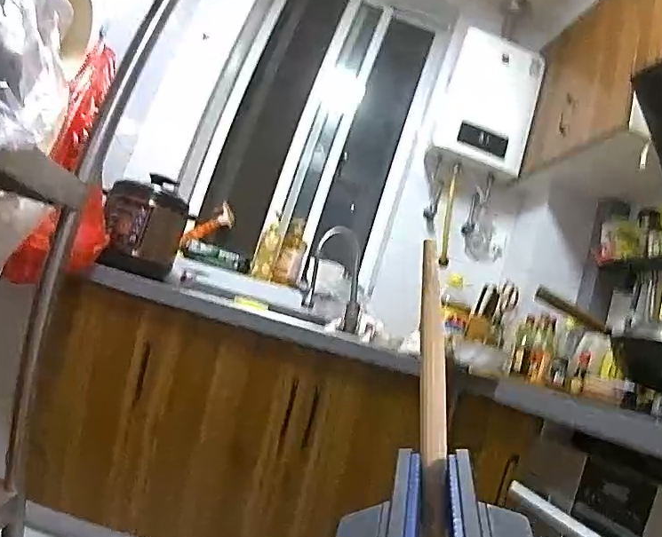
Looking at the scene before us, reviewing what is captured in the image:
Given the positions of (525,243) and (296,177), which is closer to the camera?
(525,243)

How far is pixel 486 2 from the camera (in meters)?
2.170

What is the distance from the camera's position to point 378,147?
2.224 meters

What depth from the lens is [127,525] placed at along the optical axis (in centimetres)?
132.4

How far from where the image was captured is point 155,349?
4.506ft

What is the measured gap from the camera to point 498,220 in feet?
6.769

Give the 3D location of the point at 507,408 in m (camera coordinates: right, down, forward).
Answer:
(0.382, 0.304, 1.122)

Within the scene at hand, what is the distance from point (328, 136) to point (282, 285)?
65.9 centimetres

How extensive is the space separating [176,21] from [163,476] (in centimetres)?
149.9

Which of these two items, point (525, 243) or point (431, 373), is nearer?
point (431, 373)

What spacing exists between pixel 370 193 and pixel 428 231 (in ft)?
0.986

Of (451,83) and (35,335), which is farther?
(451,83)

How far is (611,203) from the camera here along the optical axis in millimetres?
1791

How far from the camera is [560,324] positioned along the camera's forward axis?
1711 millimetres

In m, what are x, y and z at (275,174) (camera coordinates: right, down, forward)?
(-0.228, -0.375, 2.161)

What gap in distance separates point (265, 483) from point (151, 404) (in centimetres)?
36.7

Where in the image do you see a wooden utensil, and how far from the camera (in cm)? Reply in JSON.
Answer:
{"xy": [434, 359], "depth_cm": 15.2}

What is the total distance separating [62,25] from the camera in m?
0.468
